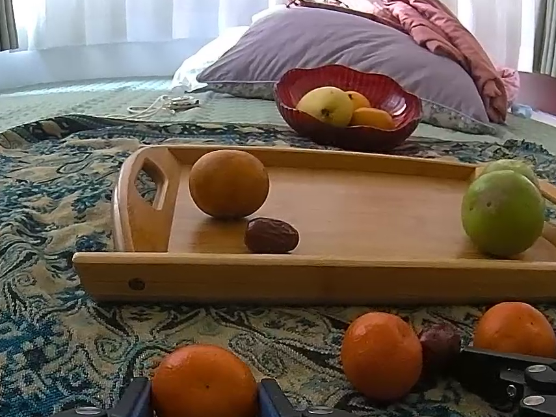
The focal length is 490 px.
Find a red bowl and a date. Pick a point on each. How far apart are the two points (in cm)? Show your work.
Red bowl: pixel (347, 129), depth ~ 58.3 cm
Date: pixel (270, 236), depth ~ 26.9 cm
Offset across the image ~ 21.6 cm
Depth offset = 58.3 - 26.9 = 31.4 cm
Distance = sqrt(offset across the image**2 + depth offset**2) = sqrt(21.6**2 + 31.4**2) = 38.1 cm
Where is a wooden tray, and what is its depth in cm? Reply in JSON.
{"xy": [360, 275], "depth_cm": 23.2}
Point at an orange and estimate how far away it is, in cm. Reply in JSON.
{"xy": [204, 397], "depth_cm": 13.8}
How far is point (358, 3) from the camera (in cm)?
120.3
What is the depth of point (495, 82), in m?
0.955
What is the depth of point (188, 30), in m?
1.594
